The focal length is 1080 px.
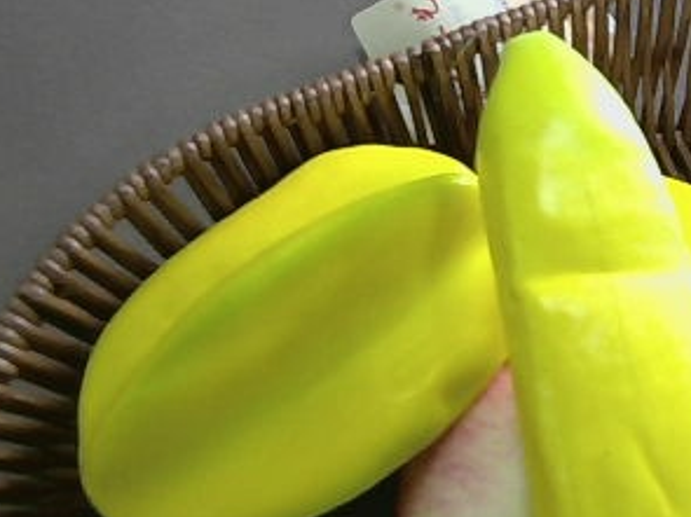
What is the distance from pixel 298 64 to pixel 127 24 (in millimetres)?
46

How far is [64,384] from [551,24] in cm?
13.8

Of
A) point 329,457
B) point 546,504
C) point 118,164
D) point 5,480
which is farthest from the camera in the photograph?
point 118,164

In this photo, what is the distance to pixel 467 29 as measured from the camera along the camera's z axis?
0.254 metres

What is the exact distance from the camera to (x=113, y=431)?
214 mm

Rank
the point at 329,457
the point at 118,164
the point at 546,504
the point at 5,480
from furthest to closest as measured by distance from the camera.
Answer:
the point at 118,164, the point at 5,480, the point at 329,457, the point at 546,504

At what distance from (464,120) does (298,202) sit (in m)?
0.056

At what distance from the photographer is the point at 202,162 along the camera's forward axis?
0.247 meters

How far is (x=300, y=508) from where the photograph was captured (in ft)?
0.692

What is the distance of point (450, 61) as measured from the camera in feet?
0.833

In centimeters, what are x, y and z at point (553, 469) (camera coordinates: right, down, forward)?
(3.3, 3.4, 17.1)

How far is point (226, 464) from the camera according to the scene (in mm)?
211

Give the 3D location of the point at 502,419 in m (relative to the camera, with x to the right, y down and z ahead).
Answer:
(0.030, 0.031, 0.210)

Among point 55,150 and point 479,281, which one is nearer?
point 479,281

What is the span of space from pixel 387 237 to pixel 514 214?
0.116 feet

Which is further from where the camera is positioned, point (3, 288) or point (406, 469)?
point (3, 288)

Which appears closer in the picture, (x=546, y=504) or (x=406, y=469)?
(x=546, y=504)

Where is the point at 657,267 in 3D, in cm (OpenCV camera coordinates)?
(5.2, 0.2, 17.9)

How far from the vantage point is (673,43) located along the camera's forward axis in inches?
10.75

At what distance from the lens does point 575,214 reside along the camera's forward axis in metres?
0.183

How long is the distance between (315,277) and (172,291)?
0.032 m

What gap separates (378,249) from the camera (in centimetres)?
21.4

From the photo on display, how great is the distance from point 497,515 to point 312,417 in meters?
0.040
